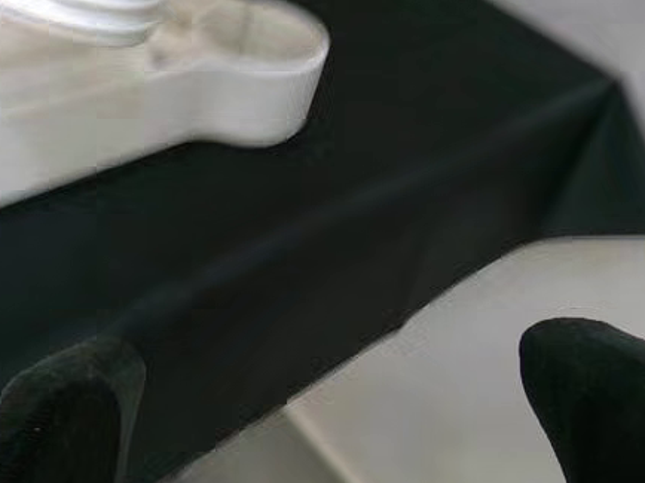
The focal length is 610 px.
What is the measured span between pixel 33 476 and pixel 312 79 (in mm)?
194

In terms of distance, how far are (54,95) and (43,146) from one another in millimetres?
16

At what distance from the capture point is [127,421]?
0.088m

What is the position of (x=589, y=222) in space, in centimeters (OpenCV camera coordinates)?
(17.4, -1.2, 40.8)

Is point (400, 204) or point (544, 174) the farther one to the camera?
point (544, 174)

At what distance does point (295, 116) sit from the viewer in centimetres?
23.8

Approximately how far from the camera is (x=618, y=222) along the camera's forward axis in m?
0.397

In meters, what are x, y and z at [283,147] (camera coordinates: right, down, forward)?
(-0.016, -0.037, 0.243)

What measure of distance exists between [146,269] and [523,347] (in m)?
0.122

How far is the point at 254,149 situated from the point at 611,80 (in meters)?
0.239

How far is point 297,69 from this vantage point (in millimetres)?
224

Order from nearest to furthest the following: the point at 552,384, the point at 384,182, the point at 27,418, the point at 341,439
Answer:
1. the point at 27,418
2. the point at 552,384
3. the point at 384,182
4. the point at 341,439

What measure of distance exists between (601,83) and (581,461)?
327mm

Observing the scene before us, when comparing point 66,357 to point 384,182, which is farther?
point 384,182

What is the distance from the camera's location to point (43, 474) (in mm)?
63

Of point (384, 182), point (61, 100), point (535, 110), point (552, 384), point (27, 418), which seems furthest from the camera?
point (535, 110)

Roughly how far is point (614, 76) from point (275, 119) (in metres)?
0.240

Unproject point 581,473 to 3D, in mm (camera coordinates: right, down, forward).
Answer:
(35, 31, 81)

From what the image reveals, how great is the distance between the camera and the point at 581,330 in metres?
0.093

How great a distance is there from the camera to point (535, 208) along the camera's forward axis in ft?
1.248

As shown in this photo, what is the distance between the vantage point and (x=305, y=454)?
0.787 meters

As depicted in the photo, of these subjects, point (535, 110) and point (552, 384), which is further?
point (535, 110)

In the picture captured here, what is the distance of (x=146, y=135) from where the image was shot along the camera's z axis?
212mm
